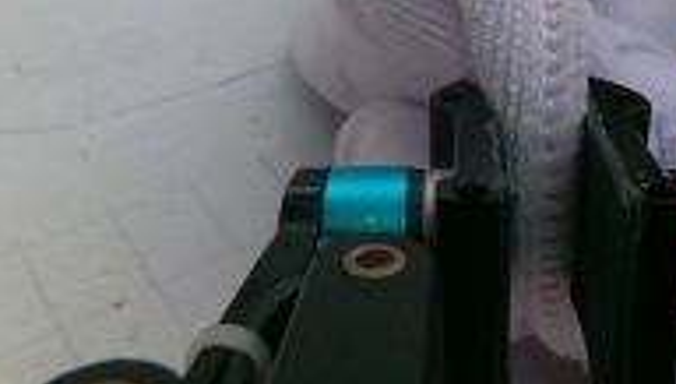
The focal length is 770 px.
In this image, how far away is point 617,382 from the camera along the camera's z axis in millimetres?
81

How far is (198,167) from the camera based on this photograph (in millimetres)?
201

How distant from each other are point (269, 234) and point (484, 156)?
0.11 m

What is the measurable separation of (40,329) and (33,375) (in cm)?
1.0

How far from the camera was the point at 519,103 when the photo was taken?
9.3cm

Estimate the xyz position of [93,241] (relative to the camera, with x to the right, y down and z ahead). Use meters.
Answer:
(-0.053, 0.010, 0.182)

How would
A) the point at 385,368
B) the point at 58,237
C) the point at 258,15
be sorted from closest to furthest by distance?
the point at 385,368 < the point at 58,237 < the point at 258,15

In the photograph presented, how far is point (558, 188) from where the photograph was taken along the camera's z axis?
0.305 ft

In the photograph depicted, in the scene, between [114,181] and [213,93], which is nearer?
[114,181]

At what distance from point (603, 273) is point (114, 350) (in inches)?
4.34

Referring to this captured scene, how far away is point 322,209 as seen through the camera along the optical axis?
84mm

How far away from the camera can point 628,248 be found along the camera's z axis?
0.244ft

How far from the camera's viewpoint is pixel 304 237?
8.3cm

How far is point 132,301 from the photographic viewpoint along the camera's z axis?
17.1cm

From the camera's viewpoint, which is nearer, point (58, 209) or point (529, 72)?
point (529, 72)

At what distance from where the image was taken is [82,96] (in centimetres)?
21.5

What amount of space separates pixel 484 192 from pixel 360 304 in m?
0.02

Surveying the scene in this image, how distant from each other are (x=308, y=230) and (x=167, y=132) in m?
0.13

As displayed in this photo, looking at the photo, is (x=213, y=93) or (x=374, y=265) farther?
(x=213, y=93)

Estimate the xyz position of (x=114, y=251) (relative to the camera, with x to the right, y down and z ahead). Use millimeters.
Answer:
(-48, 12, 180)

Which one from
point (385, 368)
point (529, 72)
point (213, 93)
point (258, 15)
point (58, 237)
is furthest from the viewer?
point (258, 15)

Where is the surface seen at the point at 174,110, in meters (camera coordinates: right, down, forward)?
(-0.043, -0.023, 0.215)

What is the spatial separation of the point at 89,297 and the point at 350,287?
0.381 feet
